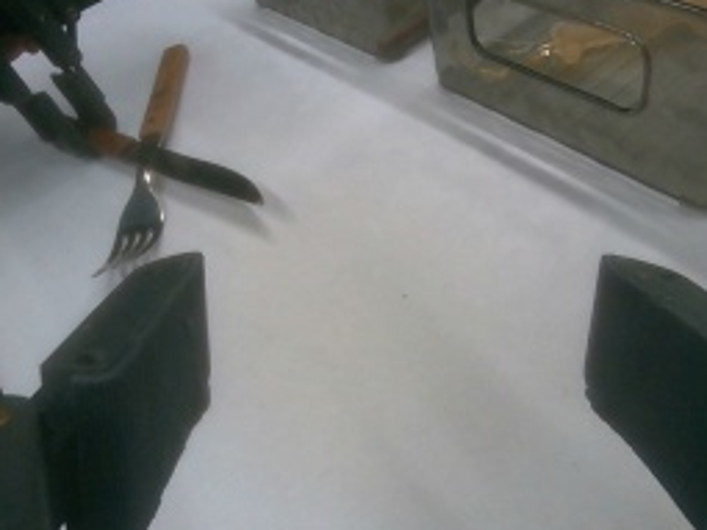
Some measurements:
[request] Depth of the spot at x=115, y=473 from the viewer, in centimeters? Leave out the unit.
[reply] 6.8
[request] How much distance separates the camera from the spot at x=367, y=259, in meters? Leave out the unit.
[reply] 0.244
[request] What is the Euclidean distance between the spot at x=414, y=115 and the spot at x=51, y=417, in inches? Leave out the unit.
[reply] 10.1
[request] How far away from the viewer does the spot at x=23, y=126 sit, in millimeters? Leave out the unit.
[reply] 378
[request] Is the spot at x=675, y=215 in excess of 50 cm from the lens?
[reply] no
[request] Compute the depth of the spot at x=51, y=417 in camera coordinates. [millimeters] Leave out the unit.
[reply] 66
